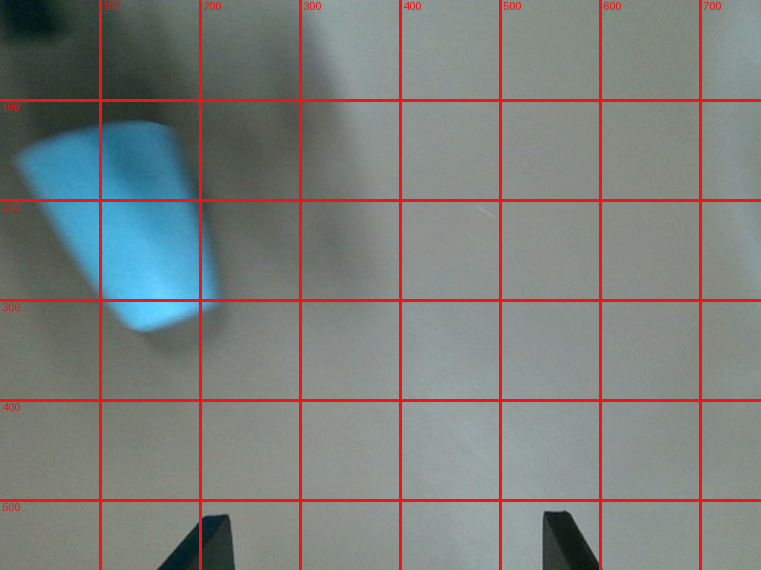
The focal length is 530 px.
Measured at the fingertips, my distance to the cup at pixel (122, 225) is 22.2 cm.
